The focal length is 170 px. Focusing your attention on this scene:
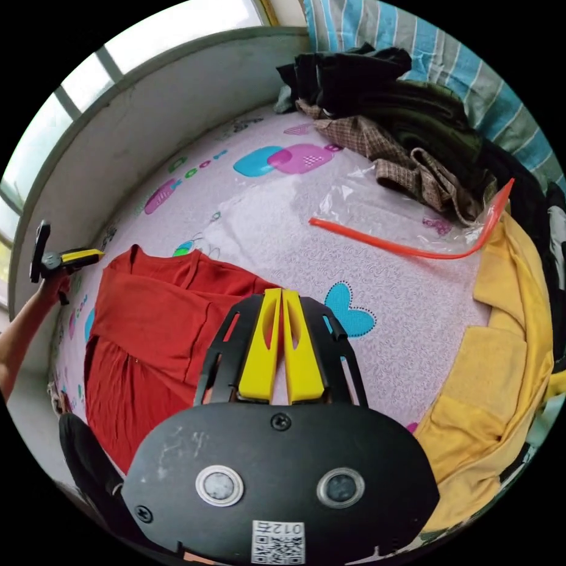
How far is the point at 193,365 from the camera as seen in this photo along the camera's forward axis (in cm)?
19.9

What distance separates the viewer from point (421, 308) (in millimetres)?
178

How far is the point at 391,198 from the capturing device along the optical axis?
0.237m

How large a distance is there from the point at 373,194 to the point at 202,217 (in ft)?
1.053

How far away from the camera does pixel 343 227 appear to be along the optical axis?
23.8cm

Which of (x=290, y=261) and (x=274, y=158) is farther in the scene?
(x=274, y=158)

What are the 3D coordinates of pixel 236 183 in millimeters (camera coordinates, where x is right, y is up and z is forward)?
(-99, 212, 325)

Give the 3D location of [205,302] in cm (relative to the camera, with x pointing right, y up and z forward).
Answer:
(-11.0, -2.8, 22.9)

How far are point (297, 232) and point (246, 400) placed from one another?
23.1 centimetres

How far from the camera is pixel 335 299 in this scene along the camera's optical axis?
204 mm

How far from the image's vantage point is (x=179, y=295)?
0.805 feet

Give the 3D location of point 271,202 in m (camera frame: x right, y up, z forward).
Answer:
(-0.020, 0.142, 0.283)

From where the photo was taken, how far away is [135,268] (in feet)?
1.004

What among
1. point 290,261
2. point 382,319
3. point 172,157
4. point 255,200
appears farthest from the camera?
point 172,157

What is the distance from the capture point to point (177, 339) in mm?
219

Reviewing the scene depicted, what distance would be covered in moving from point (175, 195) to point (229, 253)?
29.7cm

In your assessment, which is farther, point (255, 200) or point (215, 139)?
point (215, 139)

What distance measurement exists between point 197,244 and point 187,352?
0.184 meters

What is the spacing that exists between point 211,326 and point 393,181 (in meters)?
0.359

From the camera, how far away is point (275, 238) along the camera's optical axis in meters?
0.253

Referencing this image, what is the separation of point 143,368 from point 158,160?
2.507 ft

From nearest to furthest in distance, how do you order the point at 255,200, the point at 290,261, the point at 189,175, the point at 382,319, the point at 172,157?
the point at 382,319
the point at 290,261
the point at 255,200
the point at 189,175
the point at 172,157

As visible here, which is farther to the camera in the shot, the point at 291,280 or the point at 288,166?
the point at 288,166
